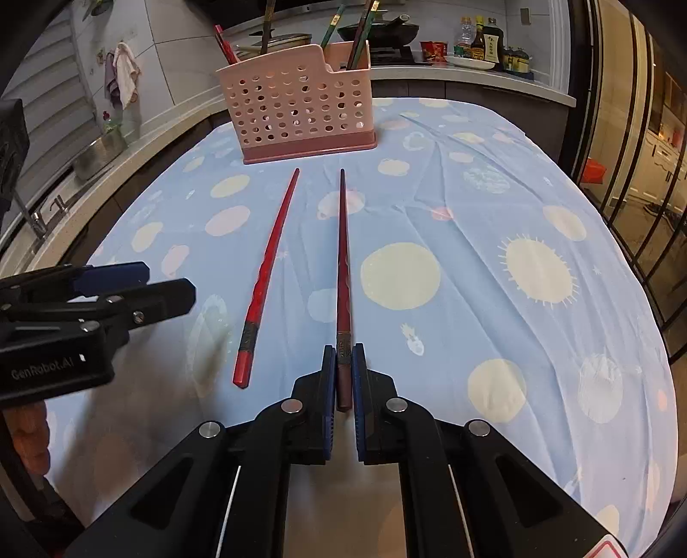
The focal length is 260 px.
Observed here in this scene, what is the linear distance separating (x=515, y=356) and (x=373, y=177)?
0.204 m

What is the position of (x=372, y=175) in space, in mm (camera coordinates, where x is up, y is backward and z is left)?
(113, -249, -27)

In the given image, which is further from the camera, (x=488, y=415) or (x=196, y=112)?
(x=196, y=112)

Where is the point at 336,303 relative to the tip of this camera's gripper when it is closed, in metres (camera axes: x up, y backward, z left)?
(0.027, -0.030, 0.006)

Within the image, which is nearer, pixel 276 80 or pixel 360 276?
pixel 360 276

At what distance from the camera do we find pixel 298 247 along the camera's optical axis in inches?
7.65

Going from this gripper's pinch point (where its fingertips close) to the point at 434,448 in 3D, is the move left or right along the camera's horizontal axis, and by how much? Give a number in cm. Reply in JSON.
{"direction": "right", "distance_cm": 2.2}

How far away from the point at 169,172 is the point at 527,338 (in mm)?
564

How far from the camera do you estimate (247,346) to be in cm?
14.4

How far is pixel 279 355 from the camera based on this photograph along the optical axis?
142 millimetres

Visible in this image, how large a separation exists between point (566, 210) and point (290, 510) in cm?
32.7

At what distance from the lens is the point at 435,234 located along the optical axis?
186mm

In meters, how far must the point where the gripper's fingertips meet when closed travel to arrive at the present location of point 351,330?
0.022

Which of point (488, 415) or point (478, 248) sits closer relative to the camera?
point (488, 415)

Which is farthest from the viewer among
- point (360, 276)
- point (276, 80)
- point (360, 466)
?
point (276, 80)

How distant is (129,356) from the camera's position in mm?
151

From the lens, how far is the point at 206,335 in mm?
156

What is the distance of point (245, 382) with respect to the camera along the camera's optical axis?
5.17 inches

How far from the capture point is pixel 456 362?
0.126 m

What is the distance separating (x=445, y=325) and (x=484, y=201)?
13.6cm

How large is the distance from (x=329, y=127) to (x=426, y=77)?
595 mm

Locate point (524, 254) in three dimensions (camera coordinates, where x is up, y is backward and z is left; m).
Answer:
(0.025, -0.165, -0.134)

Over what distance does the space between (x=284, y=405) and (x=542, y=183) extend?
0.321 m

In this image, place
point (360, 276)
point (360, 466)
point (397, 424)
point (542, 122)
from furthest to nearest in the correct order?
point (542, 122) > point (360, 276) > point (360, 466) > point (397, 424)

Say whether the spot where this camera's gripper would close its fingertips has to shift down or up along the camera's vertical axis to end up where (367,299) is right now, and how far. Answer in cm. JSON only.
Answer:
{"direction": "up", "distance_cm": 3.0}

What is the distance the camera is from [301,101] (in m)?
0.249

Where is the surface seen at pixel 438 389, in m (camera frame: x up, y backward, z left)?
(-0.050, -0.119, -0.046)
